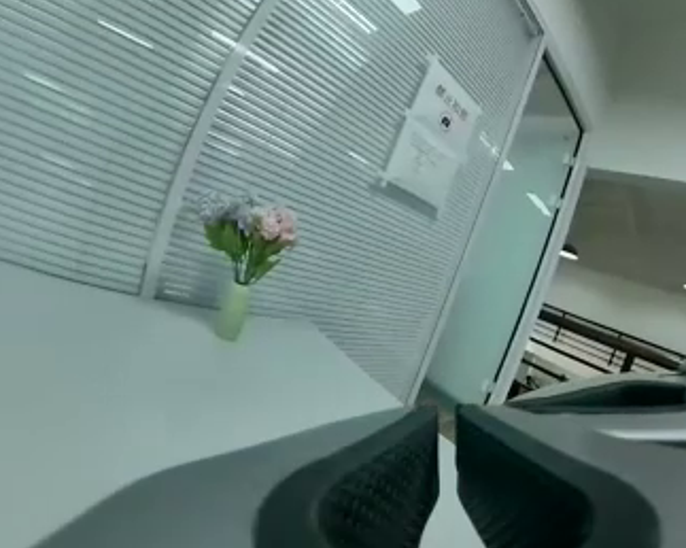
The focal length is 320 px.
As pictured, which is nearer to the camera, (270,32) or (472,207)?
(270,32)

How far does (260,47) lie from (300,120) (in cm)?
21.0

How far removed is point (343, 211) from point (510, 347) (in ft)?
5.057

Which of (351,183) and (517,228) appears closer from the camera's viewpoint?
(351,183)

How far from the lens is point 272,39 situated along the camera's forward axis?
703mm

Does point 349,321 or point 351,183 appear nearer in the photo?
point 351,183

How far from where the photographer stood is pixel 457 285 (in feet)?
4.335

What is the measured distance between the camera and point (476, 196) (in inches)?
49.05

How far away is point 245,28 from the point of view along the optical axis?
26.07 inches

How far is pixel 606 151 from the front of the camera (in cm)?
162.5

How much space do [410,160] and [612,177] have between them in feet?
5.894

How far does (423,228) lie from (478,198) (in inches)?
13.30

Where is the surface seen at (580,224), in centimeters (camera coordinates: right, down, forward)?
(386.9, -79.3, 421.5)

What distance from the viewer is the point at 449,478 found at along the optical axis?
17.27 inches

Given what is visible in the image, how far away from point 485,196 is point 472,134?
28.7 cm

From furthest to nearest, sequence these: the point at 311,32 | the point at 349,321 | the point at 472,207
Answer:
1. the point at 472,207
2. the point at 349,321
3. the point at 311,32

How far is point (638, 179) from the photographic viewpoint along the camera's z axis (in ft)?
4.848

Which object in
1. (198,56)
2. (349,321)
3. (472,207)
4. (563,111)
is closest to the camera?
(198,56)

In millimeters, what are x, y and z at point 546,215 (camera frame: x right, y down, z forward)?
(1285, -368, 1722)

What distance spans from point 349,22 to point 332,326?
931 mm

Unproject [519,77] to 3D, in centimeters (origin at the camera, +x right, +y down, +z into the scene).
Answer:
(77.2, -92.7, 115.4)

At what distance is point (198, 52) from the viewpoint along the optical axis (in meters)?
0.643

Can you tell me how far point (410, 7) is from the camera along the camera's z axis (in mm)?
818
